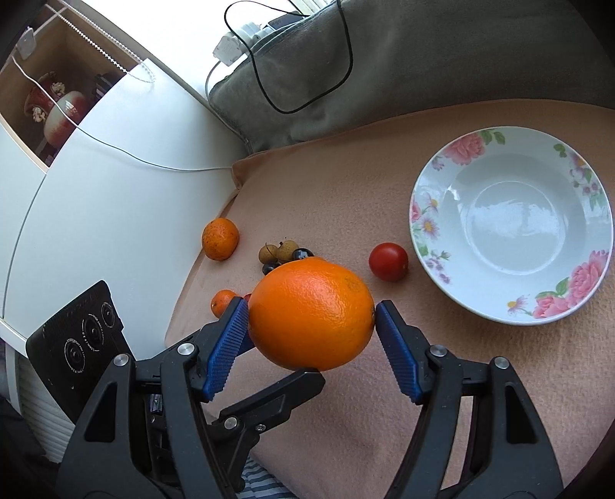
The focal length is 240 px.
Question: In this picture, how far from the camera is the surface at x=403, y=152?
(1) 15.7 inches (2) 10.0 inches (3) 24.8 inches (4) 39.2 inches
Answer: 2

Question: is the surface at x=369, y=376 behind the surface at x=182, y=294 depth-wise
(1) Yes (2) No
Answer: 2

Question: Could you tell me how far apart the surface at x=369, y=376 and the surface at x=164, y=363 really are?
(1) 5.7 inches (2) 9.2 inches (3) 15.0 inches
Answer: 1

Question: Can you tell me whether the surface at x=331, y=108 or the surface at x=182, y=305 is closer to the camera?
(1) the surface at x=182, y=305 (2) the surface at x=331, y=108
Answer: 2

